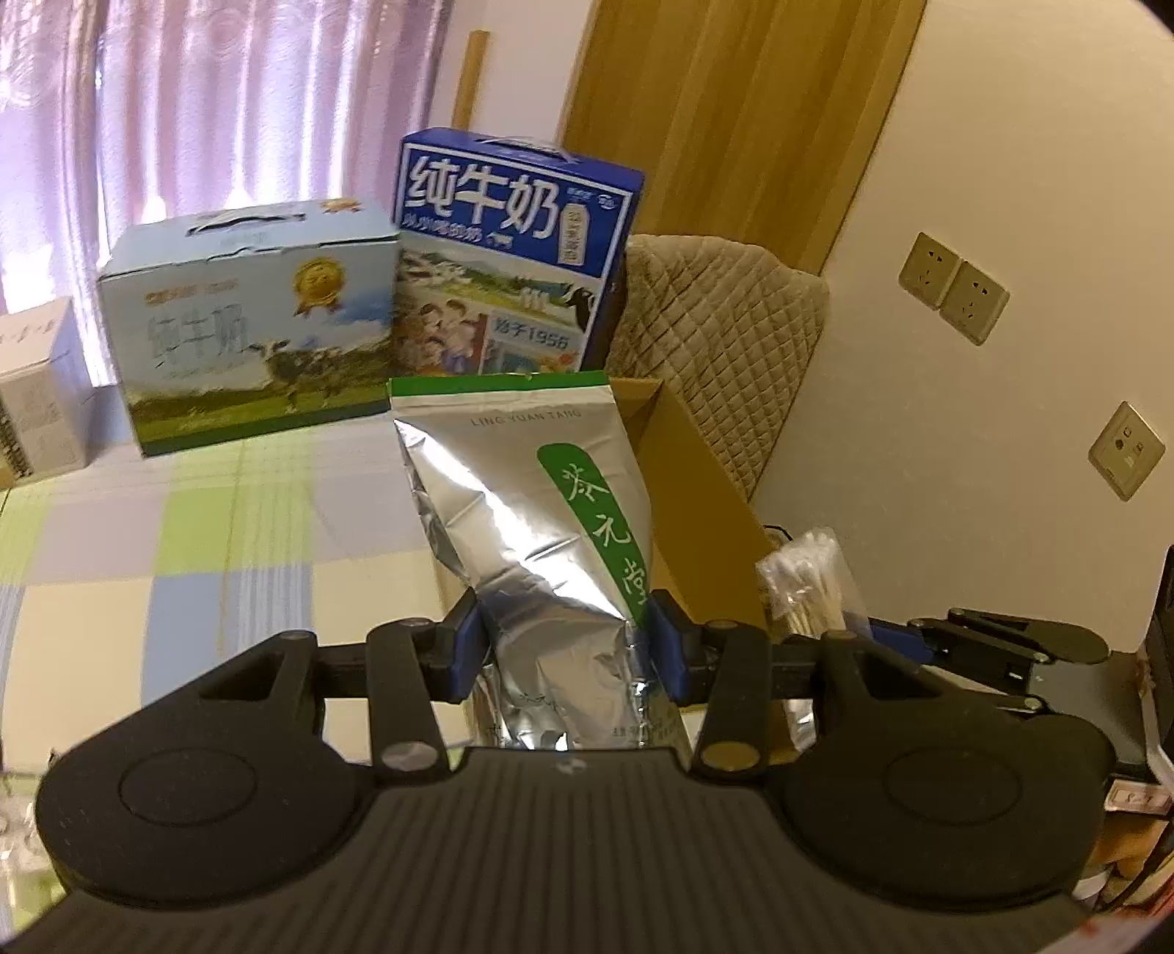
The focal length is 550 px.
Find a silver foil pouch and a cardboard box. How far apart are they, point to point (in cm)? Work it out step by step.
Silver foil pouch: pixel (532, 498), depth ≈ 13.8 cm
Cardboard box: pixel (246, 323), depth ≈ 41.1 cm
Offset in the image plane ≈ 30.7 cm
Depth offset = 41.1 - 13.8 = 27.3 cm
Distance = √(offset in the image plane² + depth offset²) = √(30.7² + 27.3²) = 41.1 cm
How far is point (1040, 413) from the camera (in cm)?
51.5
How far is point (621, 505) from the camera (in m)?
0.148
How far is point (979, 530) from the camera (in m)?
0.617
